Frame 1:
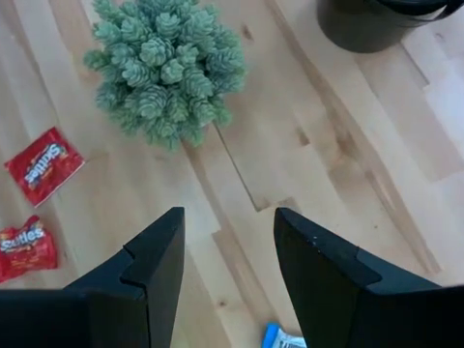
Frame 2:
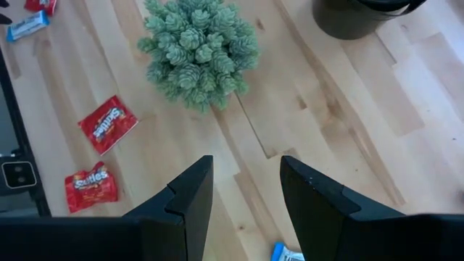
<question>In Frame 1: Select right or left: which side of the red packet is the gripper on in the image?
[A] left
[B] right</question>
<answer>B</answer>
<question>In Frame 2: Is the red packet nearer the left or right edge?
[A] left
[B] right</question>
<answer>A</answer>
